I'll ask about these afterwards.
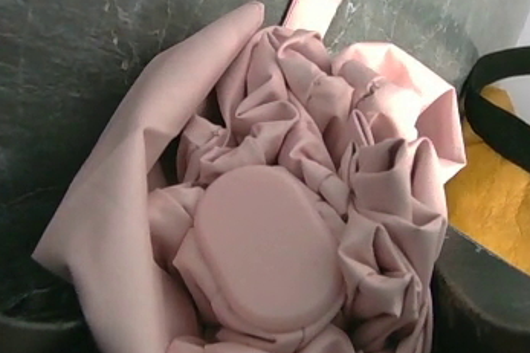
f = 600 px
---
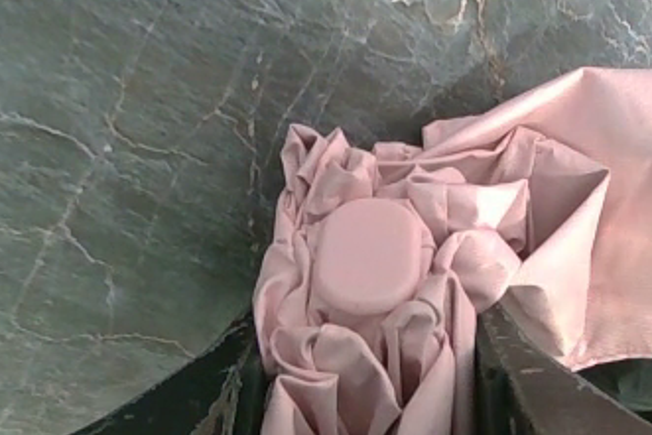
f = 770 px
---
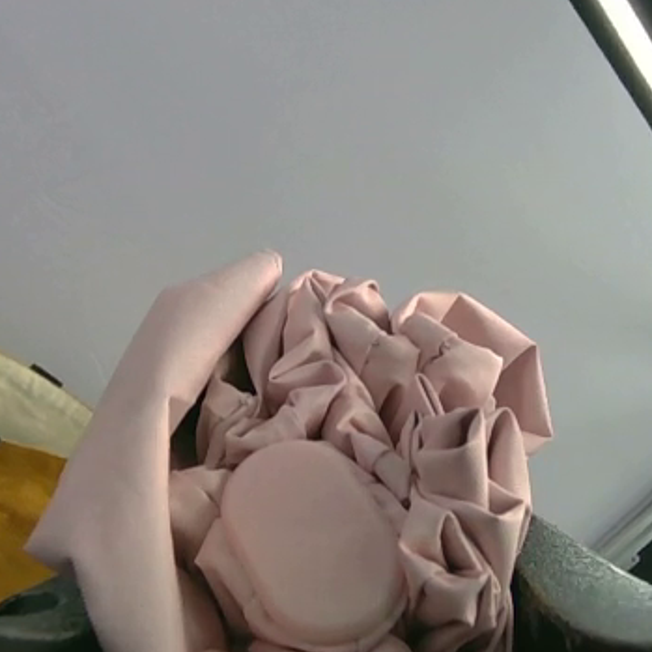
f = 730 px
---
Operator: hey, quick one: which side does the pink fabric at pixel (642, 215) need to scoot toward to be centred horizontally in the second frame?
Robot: Left.
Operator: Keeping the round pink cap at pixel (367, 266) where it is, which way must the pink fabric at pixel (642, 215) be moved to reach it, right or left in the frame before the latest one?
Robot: Left.
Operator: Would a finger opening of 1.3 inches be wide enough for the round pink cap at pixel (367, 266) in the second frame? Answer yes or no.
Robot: Yes.
